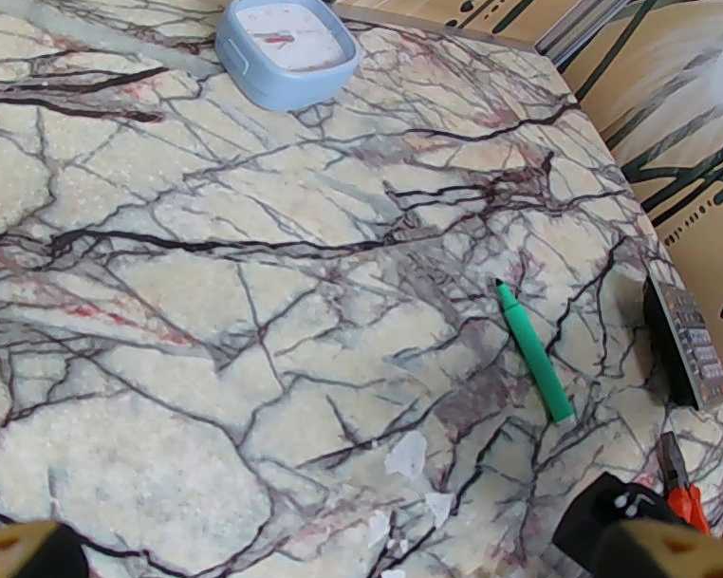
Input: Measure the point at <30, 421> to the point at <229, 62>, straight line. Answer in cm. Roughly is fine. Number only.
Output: 28
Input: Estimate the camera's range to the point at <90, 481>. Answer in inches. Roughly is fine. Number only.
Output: 10
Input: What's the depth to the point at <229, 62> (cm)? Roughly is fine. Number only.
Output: 42
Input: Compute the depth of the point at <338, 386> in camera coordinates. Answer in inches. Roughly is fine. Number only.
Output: 14
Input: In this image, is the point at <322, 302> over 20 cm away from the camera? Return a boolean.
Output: true
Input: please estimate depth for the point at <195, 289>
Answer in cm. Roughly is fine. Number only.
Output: 33
